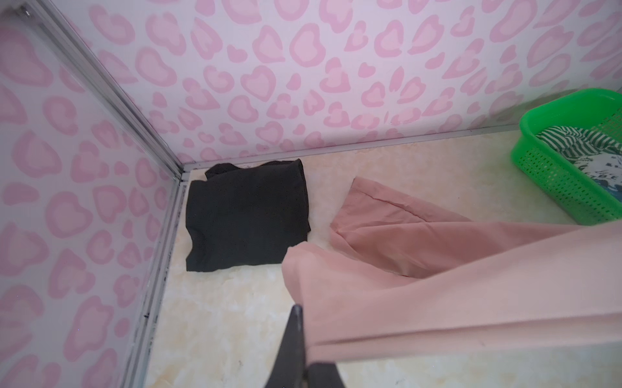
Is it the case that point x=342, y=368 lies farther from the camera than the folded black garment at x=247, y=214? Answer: Nope
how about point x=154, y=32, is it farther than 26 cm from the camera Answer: Yep
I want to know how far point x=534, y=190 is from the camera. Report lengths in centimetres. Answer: Roughly 49.7 cm from the viewpoint.
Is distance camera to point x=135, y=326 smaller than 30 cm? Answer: Nope
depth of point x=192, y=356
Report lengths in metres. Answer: Roughly 0.395 m from the viewpoint.
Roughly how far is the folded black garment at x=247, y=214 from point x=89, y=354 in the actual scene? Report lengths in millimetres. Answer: Roughly 343 mm.
